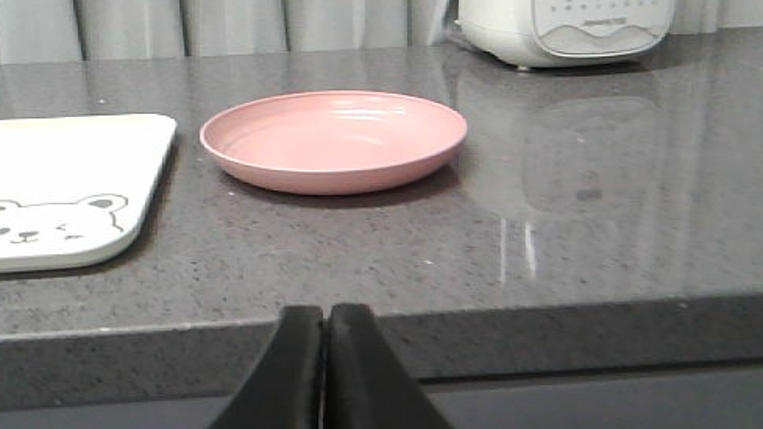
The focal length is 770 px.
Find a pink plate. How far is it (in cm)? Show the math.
Pixel: (330, 142)
Endpoints: (202, 142), (461, 142)
Size in the image = 461 − 202 = 259 px
Real size ≈ 18.8 cm
Distance = focal length × real size ÷ size in the image = 770 × 18.8 ÷ 259 = 55.9 cm
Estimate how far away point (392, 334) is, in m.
0.390
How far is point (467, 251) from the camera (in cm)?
44.3
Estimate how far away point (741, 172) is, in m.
0.542
